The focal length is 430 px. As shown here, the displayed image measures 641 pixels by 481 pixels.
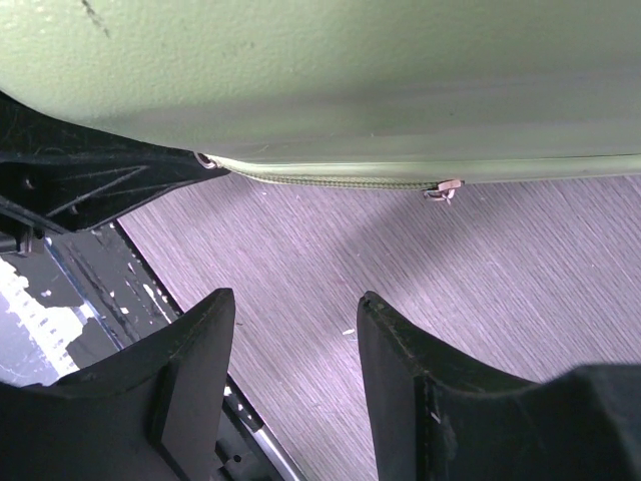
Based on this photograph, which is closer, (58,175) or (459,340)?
(58,175)

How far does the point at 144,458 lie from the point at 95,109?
6.1 cm

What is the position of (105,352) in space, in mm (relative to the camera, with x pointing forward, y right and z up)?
(342, -175, -91)

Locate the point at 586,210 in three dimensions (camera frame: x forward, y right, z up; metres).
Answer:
(0.261, 0.157, 0.017)

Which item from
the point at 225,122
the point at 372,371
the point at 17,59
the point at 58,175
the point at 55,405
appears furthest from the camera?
the point at 58,175

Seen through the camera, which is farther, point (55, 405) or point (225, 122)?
point (225, 122)

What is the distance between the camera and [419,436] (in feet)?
0.234

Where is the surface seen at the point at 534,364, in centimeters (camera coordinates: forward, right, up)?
(27.8, 13.6, -7.9)

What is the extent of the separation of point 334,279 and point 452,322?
8.2cm

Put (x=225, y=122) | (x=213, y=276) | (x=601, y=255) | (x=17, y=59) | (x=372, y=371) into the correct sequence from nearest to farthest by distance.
(x=17, y=59), (x=225, y=122), (x=372, y=371), (x=601, y=255), (x=213, y=276)

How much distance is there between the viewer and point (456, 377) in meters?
0.074

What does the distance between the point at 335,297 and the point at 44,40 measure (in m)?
0.252

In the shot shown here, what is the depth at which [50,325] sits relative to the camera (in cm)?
34.9

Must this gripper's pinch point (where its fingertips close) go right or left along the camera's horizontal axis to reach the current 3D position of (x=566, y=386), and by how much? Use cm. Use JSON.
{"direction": "right", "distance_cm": 3.1}

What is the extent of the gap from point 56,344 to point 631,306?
1.373 ft

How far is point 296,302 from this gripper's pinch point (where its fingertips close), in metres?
0.159

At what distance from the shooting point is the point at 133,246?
1.074 feet

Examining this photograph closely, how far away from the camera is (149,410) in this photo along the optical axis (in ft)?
0.215

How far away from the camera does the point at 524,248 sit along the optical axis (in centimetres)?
27.1

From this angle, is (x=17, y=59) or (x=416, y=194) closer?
(x=17, y=59)

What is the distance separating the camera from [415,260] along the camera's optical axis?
28.5 cm

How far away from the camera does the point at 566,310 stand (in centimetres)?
27.0

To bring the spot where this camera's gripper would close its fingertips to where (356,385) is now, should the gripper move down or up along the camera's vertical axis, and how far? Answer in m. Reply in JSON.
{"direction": "down", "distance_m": 0.082}

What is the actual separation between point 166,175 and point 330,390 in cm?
19.5

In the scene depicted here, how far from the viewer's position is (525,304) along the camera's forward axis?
0.275 m

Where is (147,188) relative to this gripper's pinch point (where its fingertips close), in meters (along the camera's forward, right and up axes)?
(0.048, -0.070, 0.044)

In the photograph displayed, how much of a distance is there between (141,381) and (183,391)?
0.016 m
